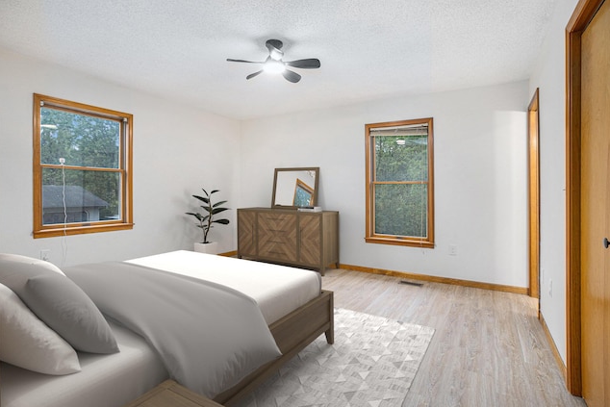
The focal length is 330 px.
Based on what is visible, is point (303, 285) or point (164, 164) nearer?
point (303, 285)

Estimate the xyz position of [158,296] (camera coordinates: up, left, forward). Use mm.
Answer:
(-474, 745, 1688)

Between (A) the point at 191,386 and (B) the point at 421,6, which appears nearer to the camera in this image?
(A) the point at 191,386

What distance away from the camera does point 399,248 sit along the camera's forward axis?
4.49 meters

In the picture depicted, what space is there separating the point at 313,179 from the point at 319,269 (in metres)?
1.40

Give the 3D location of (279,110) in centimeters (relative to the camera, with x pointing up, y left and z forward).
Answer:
(147, 40, 524)

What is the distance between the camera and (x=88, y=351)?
127 cm

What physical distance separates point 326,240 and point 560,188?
9.41ft

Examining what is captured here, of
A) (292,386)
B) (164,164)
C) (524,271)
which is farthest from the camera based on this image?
(164,164)

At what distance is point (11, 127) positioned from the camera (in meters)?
3.21

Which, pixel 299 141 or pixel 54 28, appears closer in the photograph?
pixel 54 28

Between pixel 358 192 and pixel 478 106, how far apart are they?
6.06ft

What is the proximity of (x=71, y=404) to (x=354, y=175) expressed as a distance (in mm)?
4155

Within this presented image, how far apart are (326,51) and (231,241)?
3.78 m

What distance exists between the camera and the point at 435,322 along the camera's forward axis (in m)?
2.93

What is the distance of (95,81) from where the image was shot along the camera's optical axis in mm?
3858

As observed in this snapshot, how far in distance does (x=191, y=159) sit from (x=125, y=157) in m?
1.01

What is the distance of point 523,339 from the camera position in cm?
259

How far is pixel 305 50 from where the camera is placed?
10.1ft

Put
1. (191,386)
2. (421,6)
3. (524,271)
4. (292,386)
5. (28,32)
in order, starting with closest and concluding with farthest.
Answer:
(191,386), (292,386), (421,6), (28,32), (524,271)

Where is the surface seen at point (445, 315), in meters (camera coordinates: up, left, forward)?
(-1.05, -1.33, 3.11)

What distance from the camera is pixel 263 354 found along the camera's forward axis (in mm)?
1646

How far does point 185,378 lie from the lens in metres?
1.31
